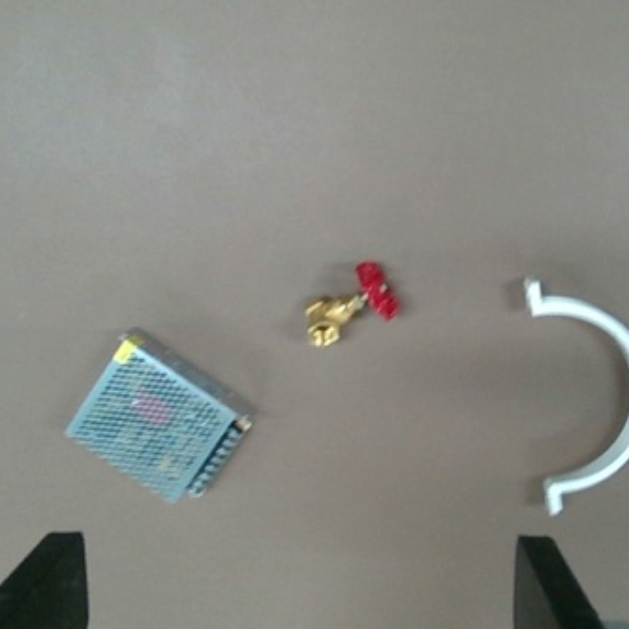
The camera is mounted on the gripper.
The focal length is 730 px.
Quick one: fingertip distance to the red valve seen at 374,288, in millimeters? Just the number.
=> 408
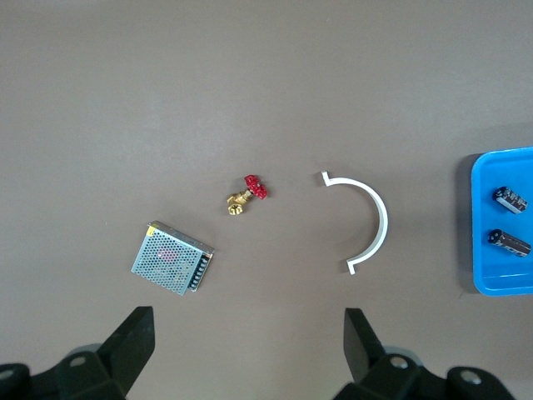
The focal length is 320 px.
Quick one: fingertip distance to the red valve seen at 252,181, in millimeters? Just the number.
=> 414
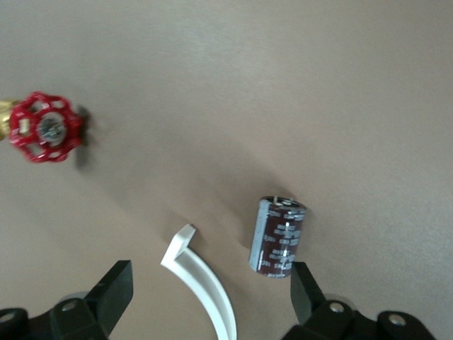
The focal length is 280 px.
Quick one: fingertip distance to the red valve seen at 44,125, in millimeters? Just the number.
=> 152
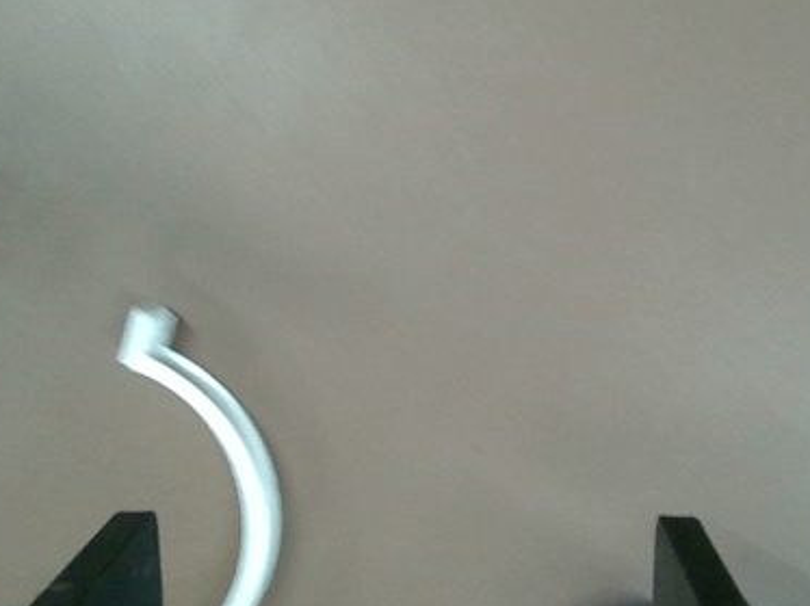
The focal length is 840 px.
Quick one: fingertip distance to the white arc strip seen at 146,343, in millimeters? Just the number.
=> 247
